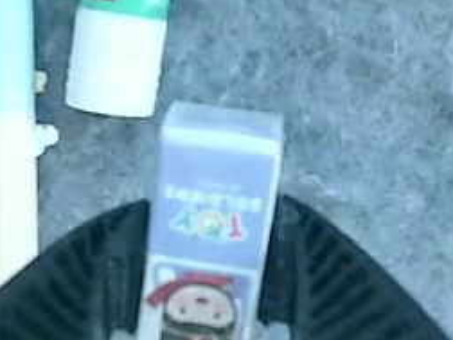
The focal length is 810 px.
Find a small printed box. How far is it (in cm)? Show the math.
Location: (220, 157)
Edges: (143, 299), (253, 313)
Apparent size = √((253 − 143)² + (313 − 299)²) = 111 px
Actual size ≈ 1.6 cm
Depth = focal length × actual size / apparent size = 810 × 1.6 / 111 = 11.7 cm
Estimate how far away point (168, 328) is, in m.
0.114
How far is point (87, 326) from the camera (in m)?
0.098
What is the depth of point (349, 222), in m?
0.188
